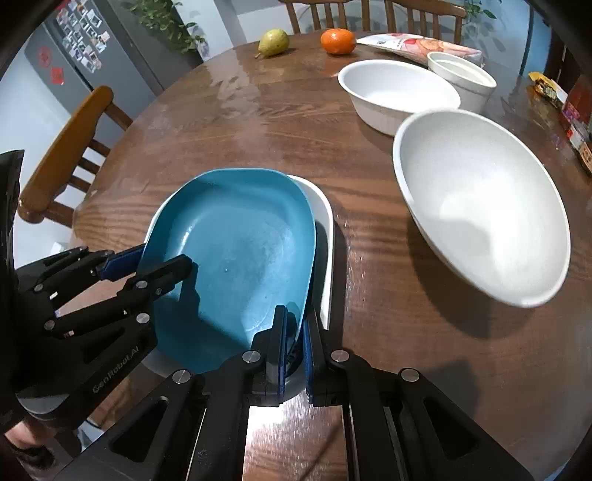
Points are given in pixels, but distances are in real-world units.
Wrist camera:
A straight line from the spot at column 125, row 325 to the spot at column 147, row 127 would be 40.7 cm long.
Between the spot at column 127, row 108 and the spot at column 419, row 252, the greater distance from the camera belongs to the spot at column 127, row 108.
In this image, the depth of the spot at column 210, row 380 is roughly 6.7 cm.
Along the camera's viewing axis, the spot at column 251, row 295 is 13.9 cm out.
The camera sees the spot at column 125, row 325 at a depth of 7.9 cm.
